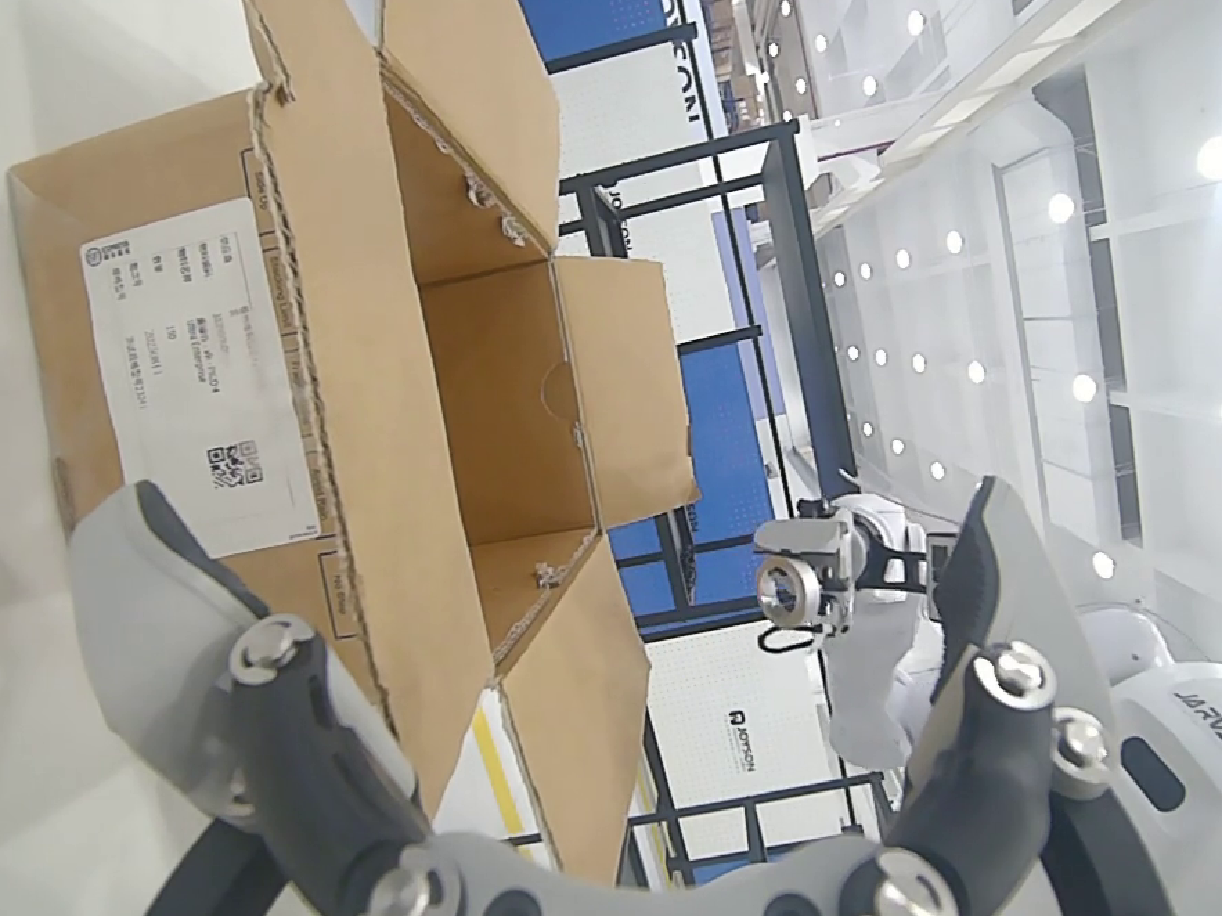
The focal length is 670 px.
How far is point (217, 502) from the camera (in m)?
0.24
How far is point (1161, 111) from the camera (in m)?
4.08
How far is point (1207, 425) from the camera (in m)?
4.25
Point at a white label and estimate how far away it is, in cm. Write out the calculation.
Location: (181, 310)
Edges: (162, 220), (233, 554)
Size in the image = √((233 - 162)² + (554 - 220)²) = 341 px
Physical size ≈ 12.8 cm
Distance from the camera = focal length × physical size / size in the image = 670 × 12.8 / 341 = 25.1 cm
